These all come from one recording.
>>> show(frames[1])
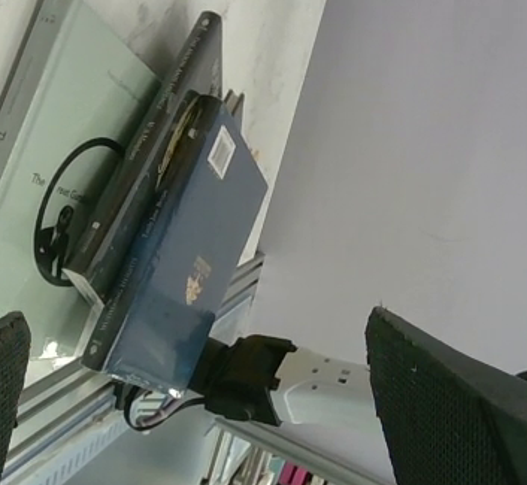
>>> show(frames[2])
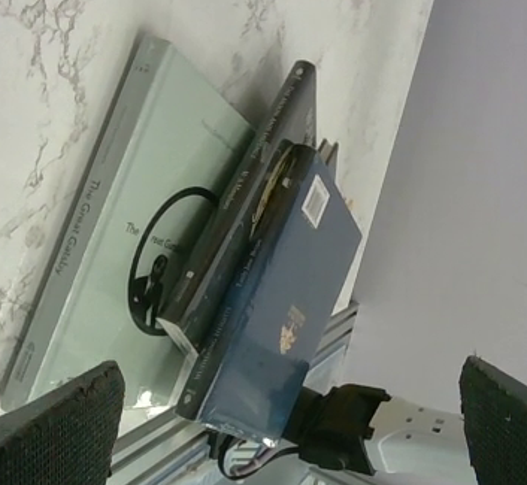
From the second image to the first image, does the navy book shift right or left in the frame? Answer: left
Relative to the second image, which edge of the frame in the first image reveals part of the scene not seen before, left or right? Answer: right
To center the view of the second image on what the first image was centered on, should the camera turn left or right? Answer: right
